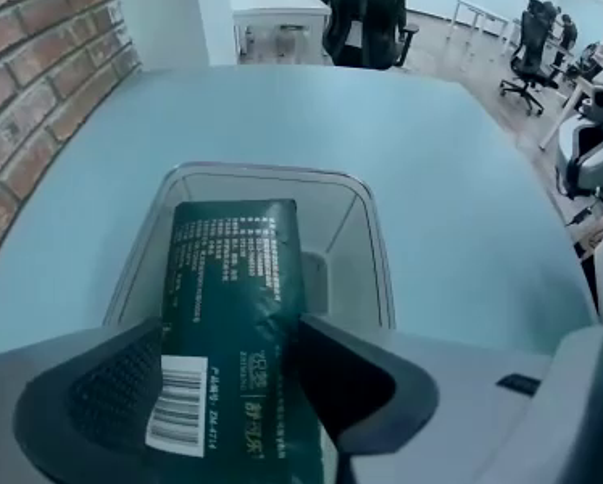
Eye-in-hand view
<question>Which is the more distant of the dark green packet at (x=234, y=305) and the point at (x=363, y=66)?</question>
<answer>the point at (x=363, y=66)</answer>
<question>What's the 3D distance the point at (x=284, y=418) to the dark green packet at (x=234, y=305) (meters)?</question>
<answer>0.052 meters</answer>
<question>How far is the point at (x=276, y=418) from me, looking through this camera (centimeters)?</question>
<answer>9.1 centimeters</answer>
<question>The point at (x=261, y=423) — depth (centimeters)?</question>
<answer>8.8 centimeters</answer>
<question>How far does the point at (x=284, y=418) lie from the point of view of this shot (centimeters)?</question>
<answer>9.3 centimeters</answer>
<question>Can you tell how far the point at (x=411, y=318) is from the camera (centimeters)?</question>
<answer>21.3 centimeters</answer>
